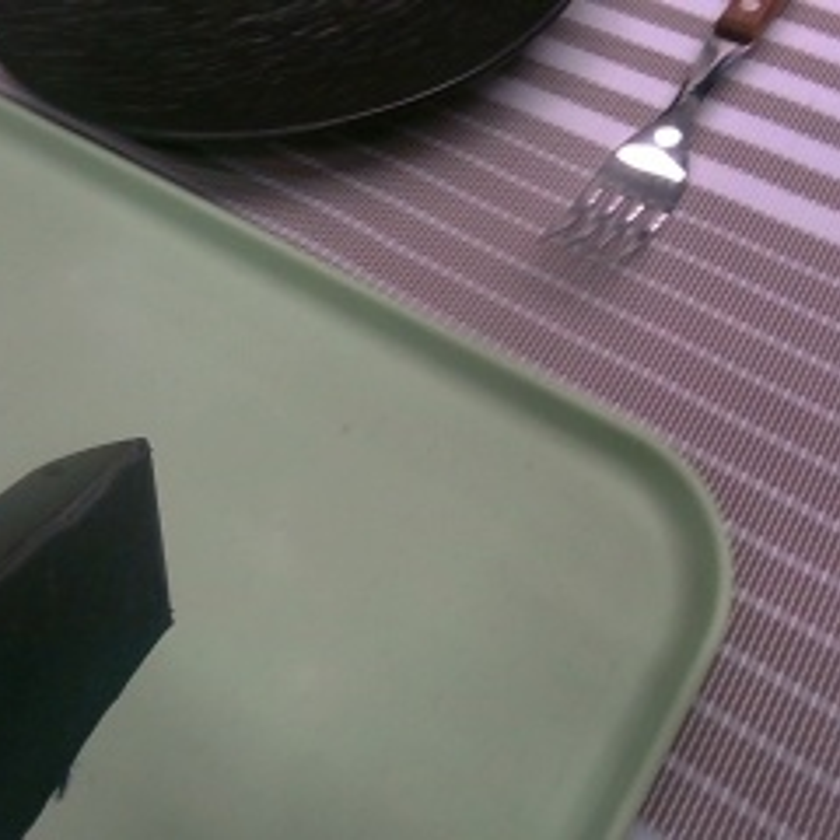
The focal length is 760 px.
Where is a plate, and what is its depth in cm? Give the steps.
Position in the image: (176, 71)
Endpoints: (8, 71), (484, 71)
Apparent size = 484 − 8 = 476 px
True size ≈ 14.4 cm
Distance = focal length × true size / apparent size = 760 × 14.4 / 476 = 23.0 cm
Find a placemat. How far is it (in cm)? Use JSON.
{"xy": [820, 334], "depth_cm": 19.2}
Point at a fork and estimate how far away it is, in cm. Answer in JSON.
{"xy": [621, 211], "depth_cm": 21.2}
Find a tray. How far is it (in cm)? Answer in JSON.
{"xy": [421, 677], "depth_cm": 15.8}
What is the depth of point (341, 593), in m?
0.166
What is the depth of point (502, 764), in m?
0.149
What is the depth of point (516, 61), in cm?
24.4
